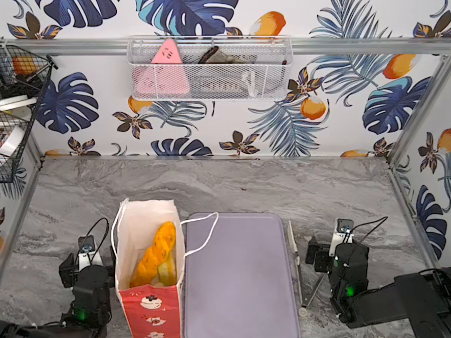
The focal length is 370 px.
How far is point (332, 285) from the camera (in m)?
0.80
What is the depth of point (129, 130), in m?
1.19
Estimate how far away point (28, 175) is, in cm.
123.5
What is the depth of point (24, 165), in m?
1.21
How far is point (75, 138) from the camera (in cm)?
122.0
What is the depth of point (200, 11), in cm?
89.7
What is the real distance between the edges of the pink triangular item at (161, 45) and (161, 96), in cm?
11.9
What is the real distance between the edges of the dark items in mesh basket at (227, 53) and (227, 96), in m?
0.11
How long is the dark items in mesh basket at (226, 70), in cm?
18.0
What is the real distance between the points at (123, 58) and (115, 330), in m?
0.67
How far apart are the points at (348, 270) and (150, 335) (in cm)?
43.6
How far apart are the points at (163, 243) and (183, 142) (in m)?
0.46
